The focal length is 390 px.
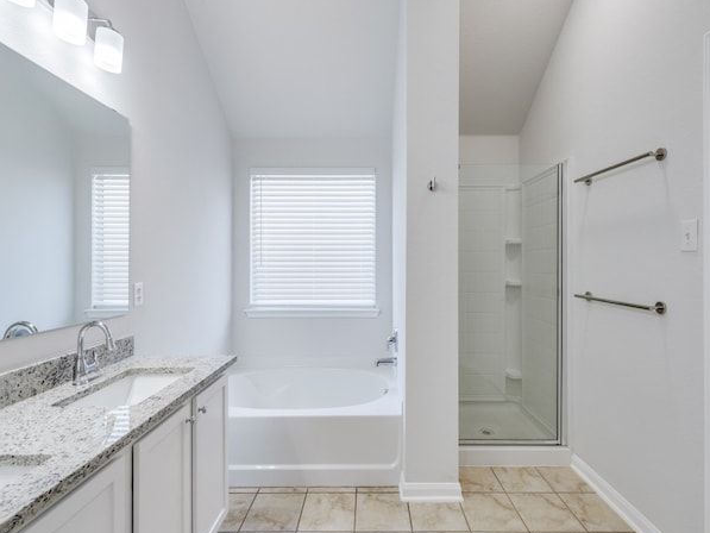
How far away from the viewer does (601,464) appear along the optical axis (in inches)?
85.1

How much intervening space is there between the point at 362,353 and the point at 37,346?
2316 millimetres

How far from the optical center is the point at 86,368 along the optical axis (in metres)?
1.46

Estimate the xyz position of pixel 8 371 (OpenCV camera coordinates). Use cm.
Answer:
(-107, 33, 123)

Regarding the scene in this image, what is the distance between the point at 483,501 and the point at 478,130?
101 inches

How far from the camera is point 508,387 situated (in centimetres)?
263

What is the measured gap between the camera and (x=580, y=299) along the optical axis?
2.37 m

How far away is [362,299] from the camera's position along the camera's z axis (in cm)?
333

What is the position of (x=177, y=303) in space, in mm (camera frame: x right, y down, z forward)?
(-1035, 218, 2307)

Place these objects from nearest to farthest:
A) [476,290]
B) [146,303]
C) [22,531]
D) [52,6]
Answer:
[22,531] < [52,6] < [146,303] < [476,290]

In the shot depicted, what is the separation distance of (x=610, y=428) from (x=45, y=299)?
2654 millimetres

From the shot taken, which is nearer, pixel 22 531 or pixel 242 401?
pixel 22 531

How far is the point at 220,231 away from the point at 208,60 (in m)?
1.19

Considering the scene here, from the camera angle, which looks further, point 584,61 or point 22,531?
point 584,61

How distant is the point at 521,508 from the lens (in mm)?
2033

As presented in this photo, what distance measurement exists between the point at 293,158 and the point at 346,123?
54 centimetres

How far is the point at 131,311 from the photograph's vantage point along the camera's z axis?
1.86 metres

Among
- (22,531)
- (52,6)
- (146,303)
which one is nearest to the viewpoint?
(22,531)

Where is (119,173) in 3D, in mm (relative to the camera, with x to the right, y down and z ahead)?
(-1028, -409, 1721)

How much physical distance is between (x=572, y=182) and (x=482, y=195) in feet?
1.78

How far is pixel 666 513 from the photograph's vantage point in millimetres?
1689

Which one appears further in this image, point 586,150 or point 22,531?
point 586,150

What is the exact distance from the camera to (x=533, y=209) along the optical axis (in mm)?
2600
